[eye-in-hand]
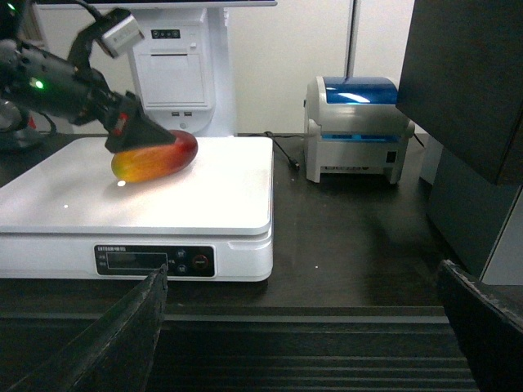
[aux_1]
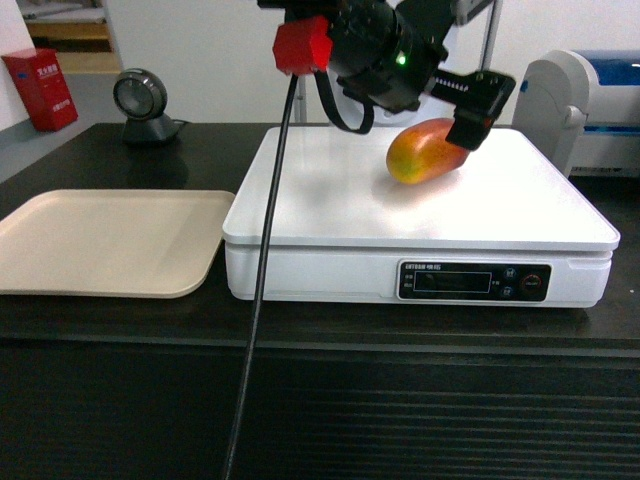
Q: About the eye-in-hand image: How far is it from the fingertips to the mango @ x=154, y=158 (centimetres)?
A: Roughly 34.4cm
